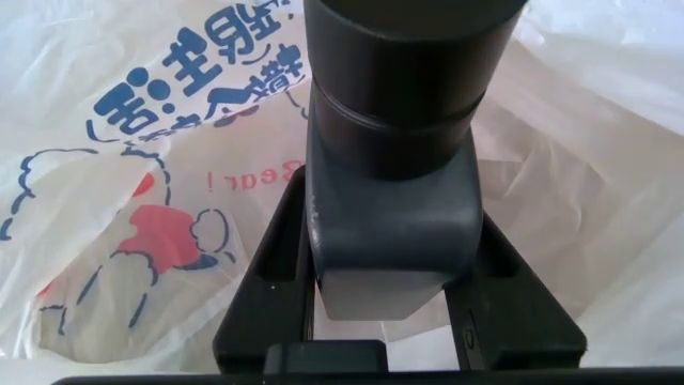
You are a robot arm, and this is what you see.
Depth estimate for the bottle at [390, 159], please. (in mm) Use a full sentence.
The z-distance from the camera to the bottle at [390, 159] is 70 mm.
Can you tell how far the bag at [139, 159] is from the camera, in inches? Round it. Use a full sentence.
In this image, the depth of the bag at [139, 159] is roughly 8 in.
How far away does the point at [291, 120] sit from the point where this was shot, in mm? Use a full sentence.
The depth of the point at [291, 120] is 239 mm.
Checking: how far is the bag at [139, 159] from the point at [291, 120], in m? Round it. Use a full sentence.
As the crow flies, the bag at [139, 159] to the point at [291, 120] is 0.10 m.
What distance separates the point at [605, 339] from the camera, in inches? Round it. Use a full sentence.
The range from the camera to the point at [605, 339] is 8 in.
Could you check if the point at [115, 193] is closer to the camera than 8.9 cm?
No.
